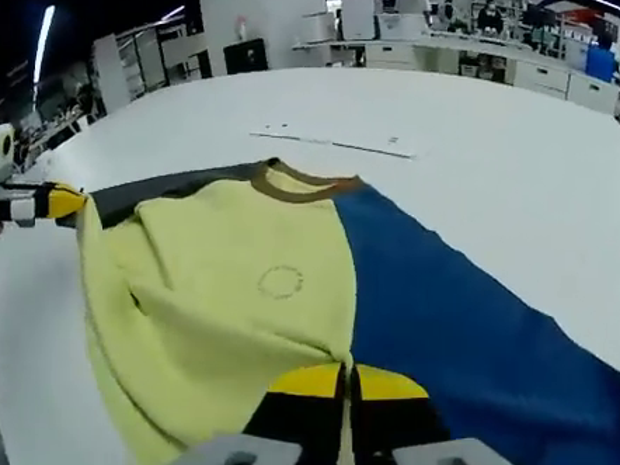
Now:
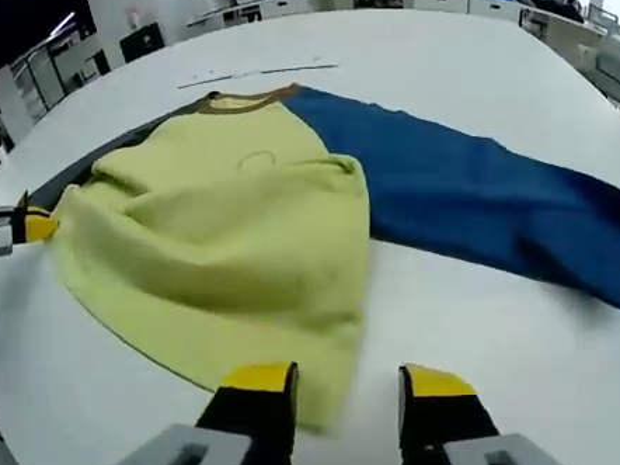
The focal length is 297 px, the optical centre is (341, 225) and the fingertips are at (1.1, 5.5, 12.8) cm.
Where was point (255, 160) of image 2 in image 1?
[281, 277]
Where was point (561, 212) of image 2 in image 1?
[587, 446]
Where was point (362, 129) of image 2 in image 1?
[407, 267]
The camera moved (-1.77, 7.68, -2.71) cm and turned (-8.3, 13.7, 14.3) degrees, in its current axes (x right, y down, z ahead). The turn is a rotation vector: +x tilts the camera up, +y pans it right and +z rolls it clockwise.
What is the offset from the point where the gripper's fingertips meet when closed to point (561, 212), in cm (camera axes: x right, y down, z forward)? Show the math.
In image 1: (587, 446)
Lens distortion: too large to triangulate
Estimated depth ≈ 16.0 cm
Right of the camera ≈ 14.8 cm
Down from the camera ≈ -0.9 cm
Offset = (right, down, depth) − fingertips = (14.8, -0.9, 16.0) − (1.1, 5.5, 12.8) = (13.7, -6.4, 3.2) cm
Is that point where the fingertips would close? no
